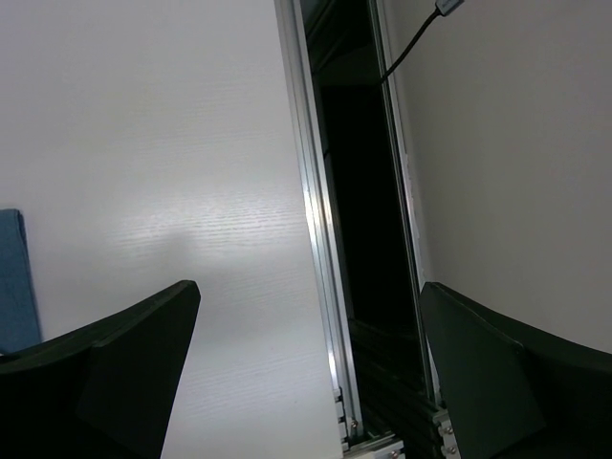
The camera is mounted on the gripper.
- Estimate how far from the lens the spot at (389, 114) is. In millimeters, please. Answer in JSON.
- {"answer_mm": 605}
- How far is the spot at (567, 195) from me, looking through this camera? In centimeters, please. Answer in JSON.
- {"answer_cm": 41.6}
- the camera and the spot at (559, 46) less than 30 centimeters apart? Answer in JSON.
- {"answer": false}
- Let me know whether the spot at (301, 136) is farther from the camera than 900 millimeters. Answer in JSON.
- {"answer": false}
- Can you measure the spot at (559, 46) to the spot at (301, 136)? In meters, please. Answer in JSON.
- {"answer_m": 0.313}
